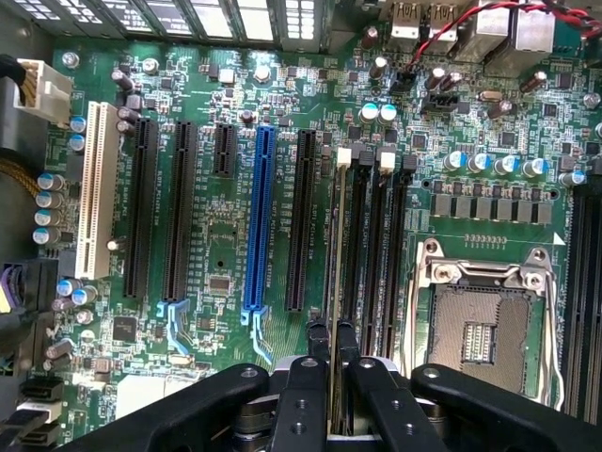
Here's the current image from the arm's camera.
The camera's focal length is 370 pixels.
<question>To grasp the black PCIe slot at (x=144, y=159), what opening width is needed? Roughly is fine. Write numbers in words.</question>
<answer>One centimetre</answer>
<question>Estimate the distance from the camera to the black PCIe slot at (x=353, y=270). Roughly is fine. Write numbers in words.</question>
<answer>Nineteen centimetres</answer>
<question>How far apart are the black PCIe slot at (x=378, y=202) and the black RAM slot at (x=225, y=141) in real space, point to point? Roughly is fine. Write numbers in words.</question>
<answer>Eight centimetres</answer>
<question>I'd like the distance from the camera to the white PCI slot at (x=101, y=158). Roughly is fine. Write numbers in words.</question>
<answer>Eighteen centimetres</answer>
